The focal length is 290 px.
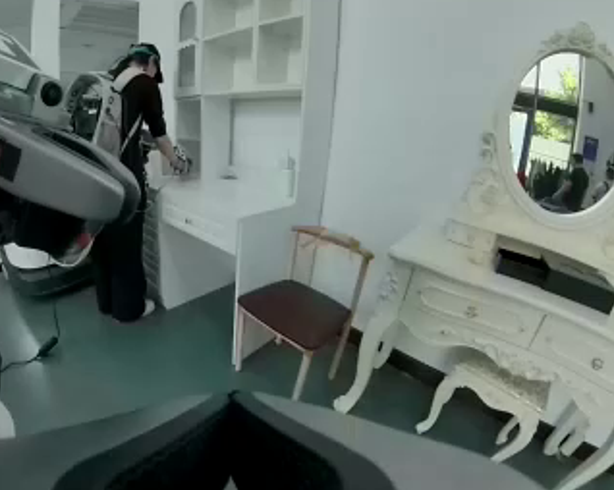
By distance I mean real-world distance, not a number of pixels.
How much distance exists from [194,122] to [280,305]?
1467 millimetres

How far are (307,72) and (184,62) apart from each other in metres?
1.149

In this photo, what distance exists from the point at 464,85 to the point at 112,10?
3.215 meters

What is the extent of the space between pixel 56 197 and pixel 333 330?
1.110 metres

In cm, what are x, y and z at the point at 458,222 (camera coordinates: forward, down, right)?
(121.4, -9.4, 63.8)

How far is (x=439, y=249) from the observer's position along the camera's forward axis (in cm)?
103.9

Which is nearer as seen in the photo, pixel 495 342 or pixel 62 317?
pixel 495 342

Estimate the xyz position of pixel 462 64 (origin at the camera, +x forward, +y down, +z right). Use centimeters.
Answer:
(109.0, -73.2, 66.8)

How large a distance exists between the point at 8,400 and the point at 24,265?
1.146 meters

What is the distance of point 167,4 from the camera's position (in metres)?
1.890

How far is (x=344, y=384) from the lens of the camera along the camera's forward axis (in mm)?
1439

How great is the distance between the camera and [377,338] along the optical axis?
3.644 ft

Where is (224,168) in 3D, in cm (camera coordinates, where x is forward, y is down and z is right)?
(190.0, -52.8, -54.3)

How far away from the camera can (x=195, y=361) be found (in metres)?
1.404

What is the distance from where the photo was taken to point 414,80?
4.037ft

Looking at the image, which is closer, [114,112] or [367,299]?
[114,112]

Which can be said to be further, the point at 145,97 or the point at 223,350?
the point at 223,350

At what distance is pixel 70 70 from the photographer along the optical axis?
6.563 feet

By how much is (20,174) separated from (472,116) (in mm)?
1409

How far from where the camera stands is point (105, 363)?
124.5 centimetres

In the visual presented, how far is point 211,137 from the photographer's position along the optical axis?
5.808 feet
